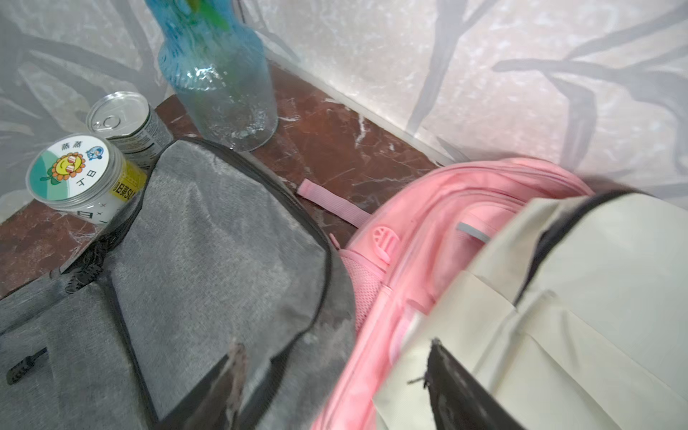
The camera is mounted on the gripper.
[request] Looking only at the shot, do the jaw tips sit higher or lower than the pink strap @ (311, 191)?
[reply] lower
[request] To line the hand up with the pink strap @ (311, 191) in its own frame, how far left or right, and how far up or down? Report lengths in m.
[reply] left: 0.04 metres, then down: 0.04 metres
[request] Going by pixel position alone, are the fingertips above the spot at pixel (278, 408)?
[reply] yes
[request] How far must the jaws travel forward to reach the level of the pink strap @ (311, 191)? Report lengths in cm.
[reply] 26 centimetres
